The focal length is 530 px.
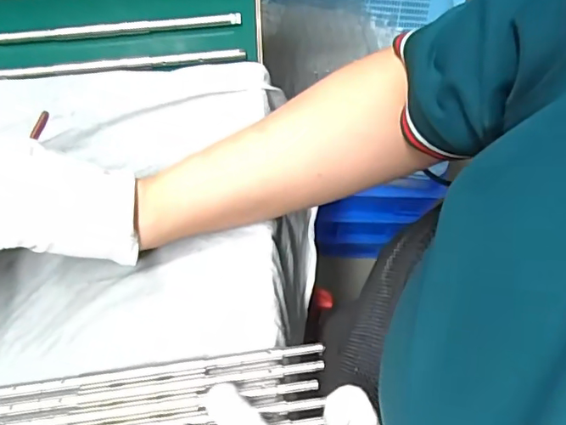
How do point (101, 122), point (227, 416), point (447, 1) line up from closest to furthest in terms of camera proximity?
point (227, 416) → point (101, 122) → point (447, 1)

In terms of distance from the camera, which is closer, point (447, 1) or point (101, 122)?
point (101, 122)

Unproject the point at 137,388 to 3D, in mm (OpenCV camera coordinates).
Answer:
(-84, 102, 303)

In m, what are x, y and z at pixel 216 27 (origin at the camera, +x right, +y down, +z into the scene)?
(-0.052, -0.146, 0.413)

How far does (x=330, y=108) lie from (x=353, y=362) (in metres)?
0.20

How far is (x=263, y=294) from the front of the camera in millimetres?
333

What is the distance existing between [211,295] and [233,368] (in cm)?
4.6

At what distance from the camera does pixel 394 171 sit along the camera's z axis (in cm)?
33.6

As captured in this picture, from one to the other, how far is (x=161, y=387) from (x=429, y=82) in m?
0.23

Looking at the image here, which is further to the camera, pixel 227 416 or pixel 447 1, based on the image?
pixel 447 1

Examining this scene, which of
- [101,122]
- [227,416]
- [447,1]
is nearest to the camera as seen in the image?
[227,416]

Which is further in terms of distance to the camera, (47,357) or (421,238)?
(421,238)

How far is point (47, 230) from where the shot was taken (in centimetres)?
27.3

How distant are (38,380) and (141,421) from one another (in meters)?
0.07

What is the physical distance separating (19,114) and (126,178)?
132mm

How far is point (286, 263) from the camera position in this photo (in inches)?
15.37

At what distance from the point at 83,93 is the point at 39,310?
6.33 inches

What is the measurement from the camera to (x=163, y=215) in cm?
29.9

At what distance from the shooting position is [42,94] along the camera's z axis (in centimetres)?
38.2

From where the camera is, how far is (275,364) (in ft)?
1.02

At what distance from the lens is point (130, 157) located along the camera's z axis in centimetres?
36.8

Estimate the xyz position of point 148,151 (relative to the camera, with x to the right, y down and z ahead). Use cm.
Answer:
(-9.5, -4.3, 37.0)

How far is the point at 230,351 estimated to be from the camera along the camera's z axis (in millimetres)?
315
